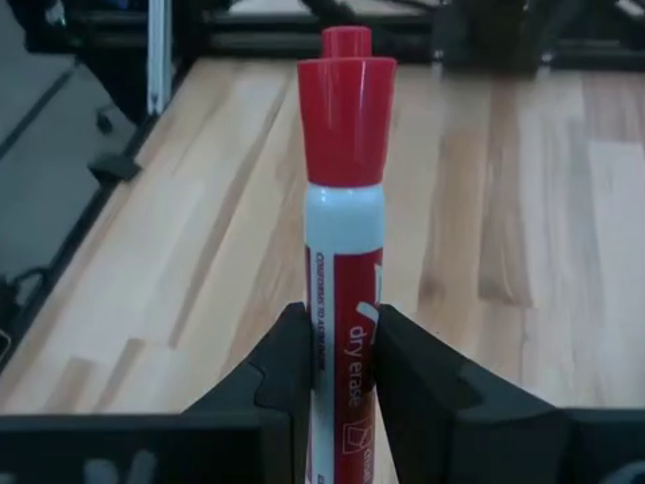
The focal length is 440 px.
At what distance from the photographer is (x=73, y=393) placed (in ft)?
1.062

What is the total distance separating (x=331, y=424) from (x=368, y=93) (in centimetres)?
6.9

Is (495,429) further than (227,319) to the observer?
No

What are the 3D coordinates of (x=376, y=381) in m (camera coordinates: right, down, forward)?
(0.012, 0.030, 0.094)

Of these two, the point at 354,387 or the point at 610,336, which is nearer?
the point at 354,387

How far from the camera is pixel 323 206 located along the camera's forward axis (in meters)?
0.083

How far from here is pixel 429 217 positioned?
384 mm

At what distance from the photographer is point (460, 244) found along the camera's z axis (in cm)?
36.6

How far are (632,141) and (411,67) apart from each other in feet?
0.750

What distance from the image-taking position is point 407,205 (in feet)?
1.291

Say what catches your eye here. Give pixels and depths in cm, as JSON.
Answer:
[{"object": "red-capped marker", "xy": [346, 202], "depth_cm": 8.3}]

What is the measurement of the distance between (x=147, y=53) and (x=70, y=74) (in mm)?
115

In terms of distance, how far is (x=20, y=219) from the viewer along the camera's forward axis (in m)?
0.427

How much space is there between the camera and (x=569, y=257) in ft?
1.145

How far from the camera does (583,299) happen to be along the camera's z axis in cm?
32.9

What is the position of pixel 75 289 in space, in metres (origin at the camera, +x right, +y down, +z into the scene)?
(-0.221, 0.043, 0.378)

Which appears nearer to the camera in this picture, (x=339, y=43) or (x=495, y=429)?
(x=495, y=429)

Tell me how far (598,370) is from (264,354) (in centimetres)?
30.4
